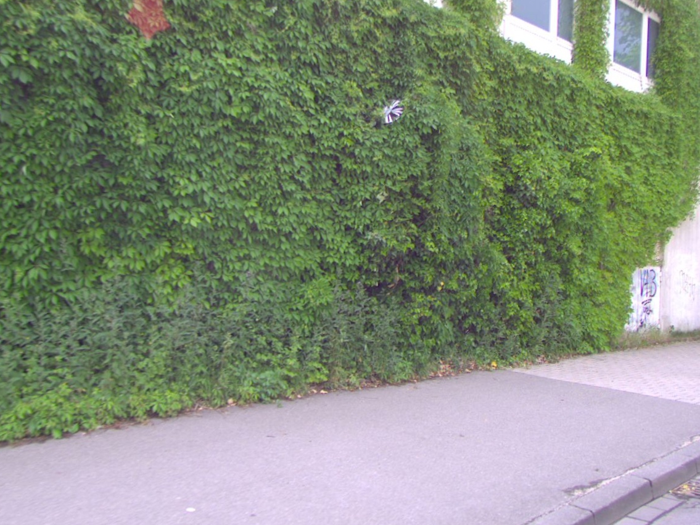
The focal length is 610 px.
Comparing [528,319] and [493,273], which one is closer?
[493,273]

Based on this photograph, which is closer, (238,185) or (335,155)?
(238,185)

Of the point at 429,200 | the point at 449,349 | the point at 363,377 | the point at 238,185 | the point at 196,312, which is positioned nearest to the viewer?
the point at 196,312

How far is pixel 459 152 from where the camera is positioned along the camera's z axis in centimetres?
916

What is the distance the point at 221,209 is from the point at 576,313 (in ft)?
24.6

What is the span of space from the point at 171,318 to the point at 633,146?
434 inches

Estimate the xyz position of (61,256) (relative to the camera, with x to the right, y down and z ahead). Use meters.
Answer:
(-2.64, -0.06, 5.33)

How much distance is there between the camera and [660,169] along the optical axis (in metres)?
14.4

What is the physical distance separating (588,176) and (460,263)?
3819 millimetres

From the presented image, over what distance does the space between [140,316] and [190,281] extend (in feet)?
2.29

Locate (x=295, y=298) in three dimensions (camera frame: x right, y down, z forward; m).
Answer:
(-0.66, 0.42, 7.34)

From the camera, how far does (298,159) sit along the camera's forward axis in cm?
727

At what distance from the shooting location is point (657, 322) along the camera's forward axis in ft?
49.1

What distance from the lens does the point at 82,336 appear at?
5.34 meters

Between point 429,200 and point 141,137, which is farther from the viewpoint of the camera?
point 429,200

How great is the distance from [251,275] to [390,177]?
2288 millimetres

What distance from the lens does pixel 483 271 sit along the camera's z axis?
9.44 m

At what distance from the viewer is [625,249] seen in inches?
523

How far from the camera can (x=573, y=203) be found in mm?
10918

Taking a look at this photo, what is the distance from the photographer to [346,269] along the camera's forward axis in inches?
312

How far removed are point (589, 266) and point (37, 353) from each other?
9.82 meters

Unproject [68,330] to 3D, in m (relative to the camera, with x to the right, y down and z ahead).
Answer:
(-2.54, 0.59, 5.22)

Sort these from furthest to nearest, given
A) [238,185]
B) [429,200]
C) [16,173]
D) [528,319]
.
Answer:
[528,319] → [429,200] → [238,185] → [16,173]
